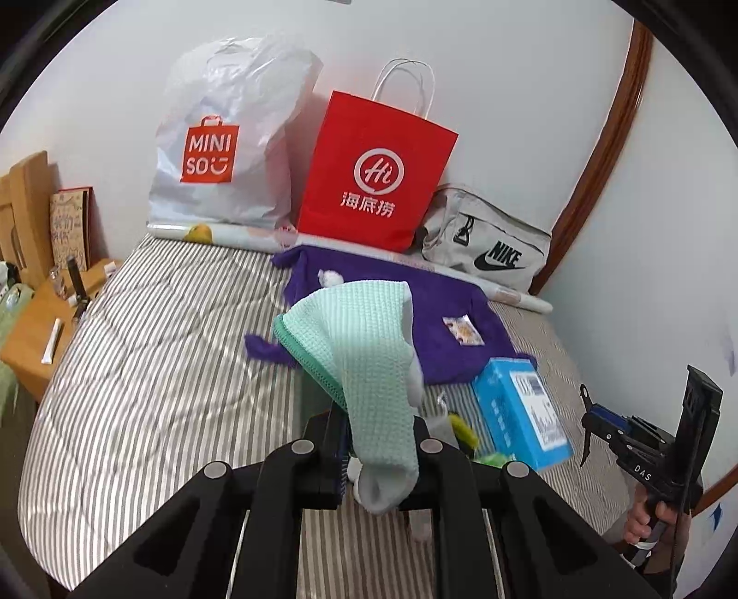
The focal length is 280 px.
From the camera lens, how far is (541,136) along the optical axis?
49.3 cm

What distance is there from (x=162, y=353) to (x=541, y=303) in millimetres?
759

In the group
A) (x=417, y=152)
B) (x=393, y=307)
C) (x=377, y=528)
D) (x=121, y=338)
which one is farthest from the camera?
(x=417, y=152)

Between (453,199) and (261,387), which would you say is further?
(453,199)

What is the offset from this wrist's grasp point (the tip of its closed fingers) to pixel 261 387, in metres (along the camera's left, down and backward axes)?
(0.104, 0.034, -0.139)

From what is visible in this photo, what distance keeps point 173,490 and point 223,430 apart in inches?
3.10

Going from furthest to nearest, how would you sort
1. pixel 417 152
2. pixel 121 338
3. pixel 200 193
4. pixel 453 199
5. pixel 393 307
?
1. pixel 453 199
2. pixel 417 152
3. pixel 200 193
4. pixel 121 338
5. pixel 393 307

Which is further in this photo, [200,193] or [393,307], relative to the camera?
[200,193]

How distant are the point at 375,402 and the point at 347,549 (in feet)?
0.659

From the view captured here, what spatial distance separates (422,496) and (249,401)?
0.233 m

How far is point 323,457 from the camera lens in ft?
0.248

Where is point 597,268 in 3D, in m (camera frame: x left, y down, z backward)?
(-0.648, -0.144, -0.582)

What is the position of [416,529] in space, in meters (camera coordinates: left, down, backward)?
(-0.047, 0.192, -0.204)

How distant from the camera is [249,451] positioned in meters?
0.218

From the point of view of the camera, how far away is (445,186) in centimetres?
51.2

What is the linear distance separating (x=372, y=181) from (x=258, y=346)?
0.336 meters

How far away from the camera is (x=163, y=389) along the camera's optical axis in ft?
0.733

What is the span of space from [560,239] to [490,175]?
1.064 feet

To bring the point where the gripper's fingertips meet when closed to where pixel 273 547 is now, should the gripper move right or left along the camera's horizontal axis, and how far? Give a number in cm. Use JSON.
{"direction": "left", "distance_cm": 1.8}

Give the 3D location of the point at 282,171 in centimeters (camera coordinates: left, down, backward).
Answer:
(13.2, -24.1, -40.1)

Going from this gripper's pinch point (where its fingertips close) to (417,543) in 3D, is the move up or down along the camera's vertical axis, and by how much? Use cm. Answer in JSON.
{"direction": "down", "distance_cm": 17.1}

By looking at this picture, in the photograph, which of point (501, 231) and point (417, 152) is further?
point (501, 231)

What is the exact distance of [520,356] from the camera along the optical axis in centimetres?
38.8

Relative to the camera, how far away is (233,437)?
0.223 m

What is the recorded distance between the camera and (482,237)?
1.721 ft

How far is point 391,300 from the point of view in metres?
0.097

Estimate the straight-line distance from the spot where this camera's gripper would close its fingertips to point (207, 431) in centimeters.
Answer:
18.0
